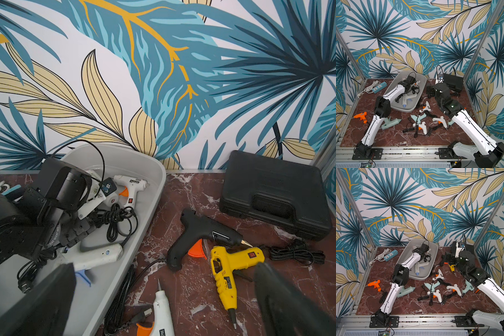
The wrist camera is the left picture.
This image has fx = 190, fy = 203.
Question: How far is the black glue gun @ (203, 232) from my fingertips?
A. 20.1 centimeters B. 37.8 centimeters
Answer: B. 37.8 centimeters

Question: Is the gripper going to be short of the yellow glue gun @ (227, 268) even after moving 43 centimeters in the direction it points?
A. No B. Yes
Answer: A. No

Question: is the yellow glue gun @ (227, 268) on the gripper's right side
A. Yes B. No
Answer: A. Yes

